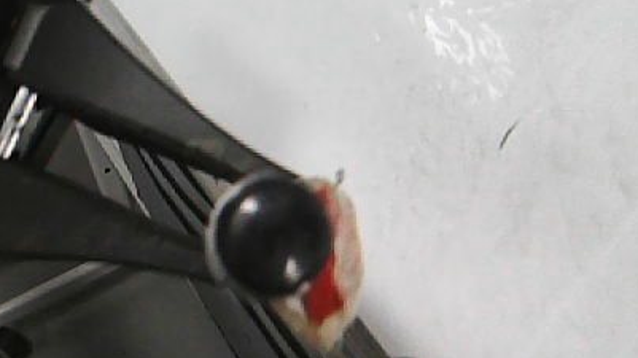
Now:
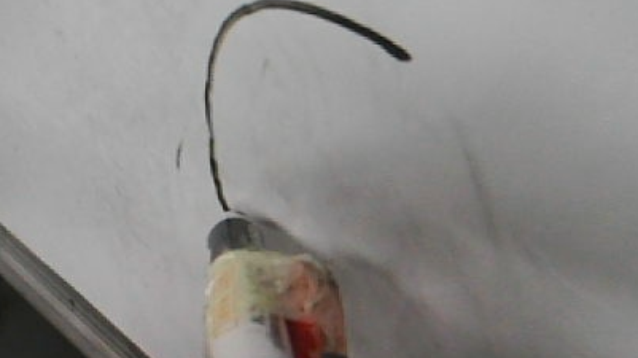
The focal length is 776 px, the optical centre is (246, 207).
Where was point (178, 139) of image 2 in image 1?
[514, 120]
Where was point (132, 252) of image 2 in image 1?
[402, 223]
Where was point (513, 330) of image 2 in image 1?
out of view
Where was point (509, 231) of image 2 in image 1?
out of view
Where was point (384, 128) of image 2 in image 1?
out of view
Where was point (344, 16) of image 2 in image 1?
out of view
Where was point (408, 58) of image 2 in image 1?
out of view
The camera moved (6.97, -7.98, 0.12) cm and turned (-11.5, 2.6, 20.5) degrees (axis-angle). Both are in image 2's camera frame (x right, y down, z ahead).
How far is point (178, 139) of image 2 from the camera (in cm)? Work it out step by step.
Match in image 1: (514, 120)
Lens distortion: small
With the camera's turn undone = (514, 120) rotated by (11.5, -2.6, -20.5) degrees = (412, -126)
Parallax in y = -126 − 139 = -265 px
Pixels from centre = -126 − 207 = -333 px
Depth = (focal length × move down − pixels from centre × move ahead) ÷ parallax = (776 × (-7.98) − (-333) × 0.12) ÷ (-265) = (-6192.48 − (-39.96)) ÷ (-265) = -6152.52 ÷ (-265) = 23.2 cm
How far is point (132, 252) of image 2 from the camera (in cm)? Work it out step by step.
Match in image 1: (402, 223)
Lens distortion: small
With the camera's turn undone = (402, 223) rotated by (11.5, -2.6, -20.5) degrees = (337, 19)
Parallax in y = 19 − 252 = -233 px
Pixels from centre = 19 − 207 = -188 px
Depth = (focal length × move down − pixels from centre × move ahead) ÷ parallax = (776 × (-7.98) − (-188) × 0.12) ÷ (-233) = (-6192.48 − (-22.56)) ÷ (-233) = -6169.92 ÷ (-233) = 26.5 cm
